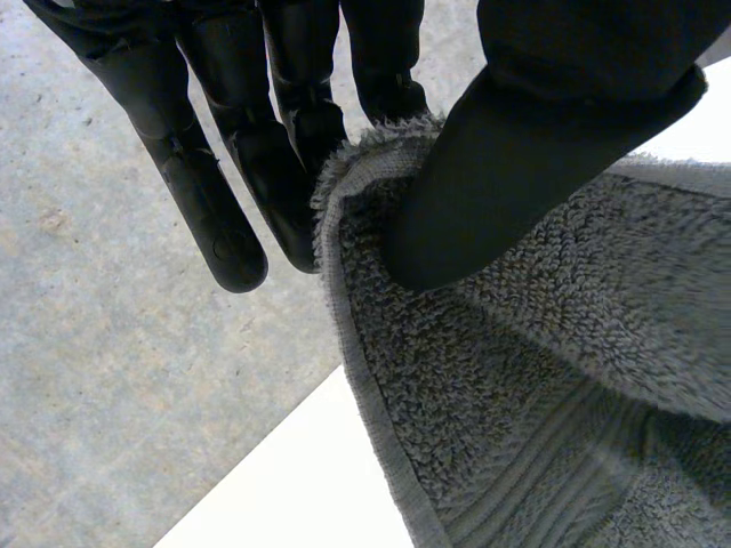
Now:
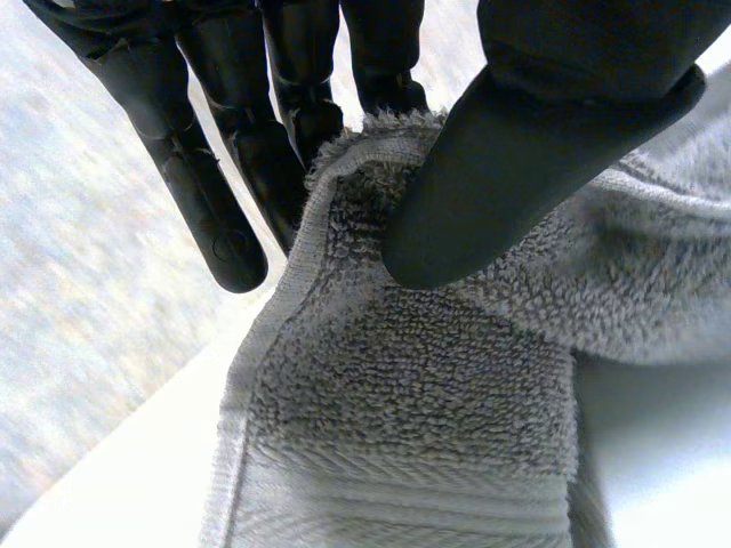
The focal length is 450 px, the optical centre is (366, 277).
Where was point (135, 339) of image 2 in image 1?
[214, 407]
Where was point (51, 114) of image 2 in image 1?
[145, 187]
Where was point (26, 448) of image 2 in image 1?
[106, 524]
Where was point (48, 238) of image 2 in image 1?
[136, 305]
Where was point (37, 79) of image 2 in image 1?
[134, 155]
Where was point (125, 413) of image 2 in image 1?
[203, 488]
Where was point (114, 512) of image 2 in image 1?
out of view
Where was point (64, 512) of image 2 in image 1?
out of view
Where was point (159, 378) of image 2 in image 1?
[237, 449]
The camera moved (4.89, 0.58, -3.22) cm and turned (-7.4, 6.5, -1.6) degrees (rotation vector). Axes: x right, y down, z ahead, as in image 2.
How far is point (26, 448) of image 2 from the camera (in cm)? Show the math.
In image 1: (106, 524)
Lens distortion: small
Corrected for the turn = (106, 524) rotated by (7.4, -6.5, 1.6) degrees = (45, 460)
Disparity in x = 45 - 26 = 19 px
Pixels from centre = 45 - 366 = -321 px
Depth = (focal length * move right - pixels from centre * move ahead) / disparity = (450 * 4.89 - (-321) * (-3.22)) / 19 = (2200.5 - 1033.62) / 19 = 1166.88 / 19 = 61.4 cm
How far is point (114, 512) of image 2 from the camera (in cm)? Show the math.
In image 1: out of view, so can't triangulate
Depth by eye: about 45.8 cm
